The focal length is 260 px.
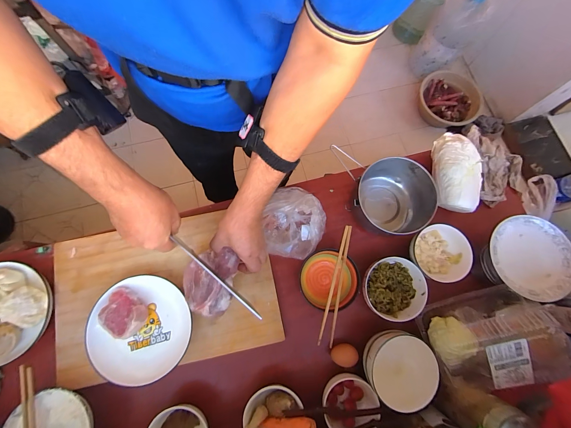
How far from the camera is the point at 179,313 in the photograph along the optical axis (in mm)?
529

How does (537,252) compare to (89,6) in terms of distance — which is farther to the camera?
(537,252)

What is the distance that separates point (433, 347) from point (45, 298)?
2.601 ft

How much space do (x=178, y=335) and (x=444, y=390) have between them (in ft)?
1.717

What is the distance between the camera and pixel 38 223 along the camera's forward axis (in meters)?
1.379

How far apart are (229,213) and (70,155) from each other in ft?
0.694

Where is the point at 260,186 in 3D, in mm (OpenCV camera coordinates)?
(-37, -40, 380)

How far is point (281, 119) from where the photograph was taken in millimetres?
326

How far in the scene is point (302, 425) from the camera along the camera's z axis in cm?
44.5

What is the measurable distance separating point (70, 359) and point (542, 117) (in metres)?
2.312

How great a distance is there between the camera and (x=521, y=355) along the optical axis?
0.390 meters

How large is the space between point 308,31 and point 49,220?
1735 millimetres

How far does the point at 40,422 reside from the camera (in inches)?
18.68

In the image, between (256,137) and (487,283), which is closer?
(256,137)

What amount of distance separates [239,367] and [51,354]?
15.09 inches

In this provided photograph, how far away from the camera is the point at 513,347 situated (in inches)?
15.33

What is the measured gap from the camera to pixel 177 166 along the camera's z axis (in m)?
1.327

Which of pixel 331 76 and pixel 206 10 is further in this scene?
pixel 331 76

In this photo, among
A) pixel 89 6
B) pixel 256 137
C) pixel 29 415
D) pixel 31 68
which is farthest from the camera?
pixel 29 415

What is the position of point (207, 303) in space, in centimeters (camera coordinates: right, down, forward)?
(-15.7, 18.0, 51.2)

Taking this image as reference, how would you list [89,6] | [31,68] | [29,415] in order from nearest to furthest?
[89,6] → [31,68] → [29,415]

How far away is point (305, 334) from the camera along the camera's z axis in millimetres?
566

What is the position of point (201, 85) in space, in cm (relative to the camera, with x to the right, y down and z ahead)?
(-11.7, -17.9, 35.5)
